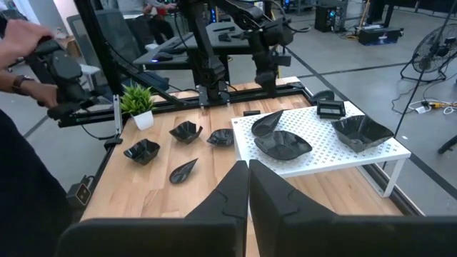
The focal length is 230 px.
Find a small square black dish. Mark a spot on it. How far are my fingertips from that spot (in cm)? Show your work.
Where the fingertips would meet: at (248, 169), depth ≈ 10.9 cm
Small square black dish: at (362, 134), depth ≈ 47.7 cm
Ahead = object depth - fingertip depth = 47.7 - 10.9 = 36.8 cm
Right of the fingertips ≈ 27.2 cm
Down from the fingertips ≈ -0.9 cm
Total distance = sqrt(ahead^2 + right^2 + down^2) = sqrt(36.8^2 + 27.2^2 + (-0.9)^2) = 45.8 cm
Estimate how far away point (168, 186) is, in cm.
61.3
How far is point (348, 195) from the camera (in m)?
0.533
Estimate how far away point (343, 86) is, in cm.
274.7
